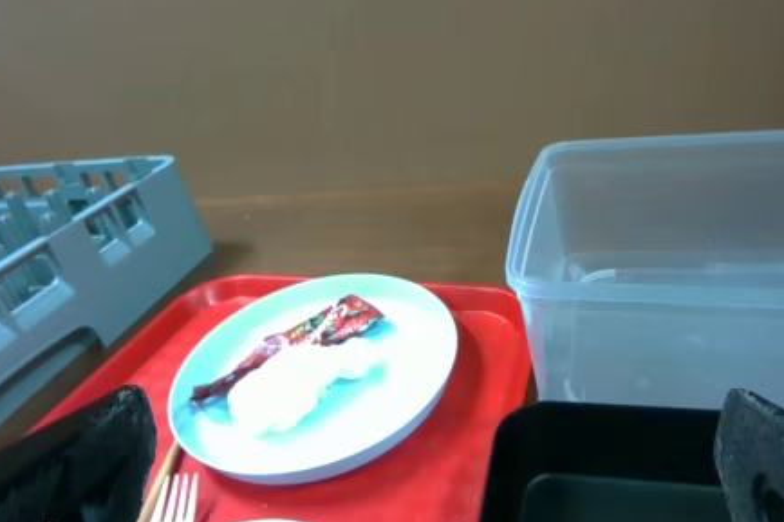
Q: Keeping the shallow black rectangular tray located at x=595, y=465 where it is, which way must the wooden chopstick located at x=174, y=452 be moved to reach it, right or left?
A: Right
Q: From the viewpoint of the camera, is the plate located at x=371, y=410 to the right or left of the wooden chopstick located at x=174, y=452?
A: Right
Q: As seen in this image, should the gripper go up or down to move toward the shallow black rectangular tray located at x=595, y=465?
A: Down
